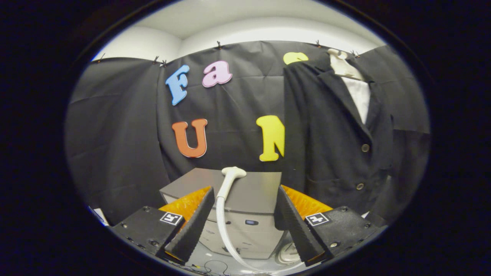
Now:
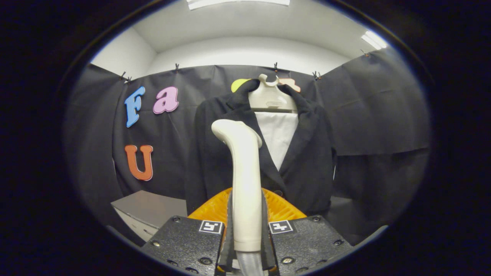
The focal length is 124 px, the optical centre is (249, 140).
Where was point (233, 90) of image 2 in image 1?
[287, 61]
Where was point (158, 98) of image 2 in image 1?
[206, 73]
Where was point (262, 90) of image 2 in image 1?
[335, 60]
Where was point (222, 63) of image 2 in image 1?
[266, 39]
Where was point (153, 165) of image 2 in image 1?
[207, 138]
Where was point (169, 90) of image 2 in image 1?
[218, 64]
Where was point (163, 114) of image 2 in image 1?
[216, 87]
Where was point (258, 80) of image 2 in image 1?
[328, 53]
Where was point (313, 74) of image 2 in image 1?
[352, 52]
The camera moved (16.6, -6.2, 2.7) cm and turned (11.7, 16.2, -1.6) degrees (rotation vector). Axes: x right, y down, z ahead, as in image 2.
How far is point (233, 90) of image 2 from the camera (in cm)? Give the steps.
Match in image 1: (287, 61)
Lens distortion: too large to triangulate
Estimated depth ~ 74.5 cm
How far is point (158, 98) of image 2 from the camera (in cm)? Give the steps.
Match in image 1: (206, 73)
Lens distortion: too large to triangulate
Estimated depth ~ 64.2 cm
